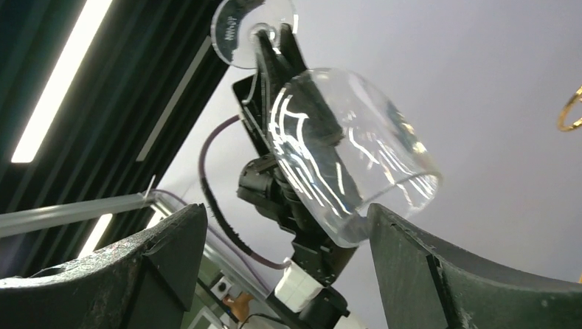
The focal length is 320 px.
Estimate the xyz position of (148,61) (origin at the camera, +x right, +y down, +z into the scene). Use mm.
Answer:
(-937, -677, 2097)

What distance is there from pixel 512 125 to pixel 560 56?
0.538 ft

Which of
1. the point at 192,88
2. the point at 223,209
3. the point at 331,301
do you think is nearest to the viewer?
the point at 331,301

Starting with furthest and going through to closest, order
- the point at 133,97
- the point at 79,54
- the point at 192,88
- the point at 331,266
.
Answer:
the point at 192,88 → the point at 133,97 → the point at 79,54 → the point at 331,266

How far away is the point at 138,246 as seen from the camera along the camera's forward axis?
0.298ft

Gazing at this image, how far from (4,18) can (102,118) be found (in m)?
0.752

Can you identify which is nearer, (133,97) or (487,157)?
(487,157)

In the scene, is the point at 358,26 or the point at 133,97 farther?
the point at 133,97

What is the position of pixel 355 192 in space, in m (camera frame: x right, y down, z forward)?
(0.027, 0.012, 0.137)

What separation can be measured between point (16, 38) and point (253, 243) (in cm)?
153.2

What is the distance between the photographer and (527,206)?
68.2cm

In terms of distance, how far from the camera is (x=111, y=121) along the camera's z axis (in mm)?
2129

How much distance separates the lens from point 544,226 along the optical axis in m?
0.674

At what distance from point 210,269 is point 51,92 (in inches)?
57.91

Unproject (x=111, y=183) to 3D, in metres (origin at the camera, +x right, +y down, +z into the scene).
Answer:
(-1.386, 0.146, 2.459)

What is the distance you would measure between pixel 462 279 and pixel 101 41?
2150mm

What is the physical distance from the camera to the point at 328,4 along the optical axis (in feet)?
2.604

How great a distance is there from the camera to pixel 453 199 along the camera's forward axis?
726 mm

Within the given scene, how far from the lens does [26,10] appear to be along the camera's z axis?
143.7cm

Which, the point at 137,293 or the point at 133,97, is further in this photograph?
the point at 133,97

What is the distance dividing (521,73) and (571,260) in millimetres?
411

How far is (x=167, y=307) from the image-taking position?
102 millimetres

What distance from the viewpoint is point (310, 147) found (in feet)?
0.486
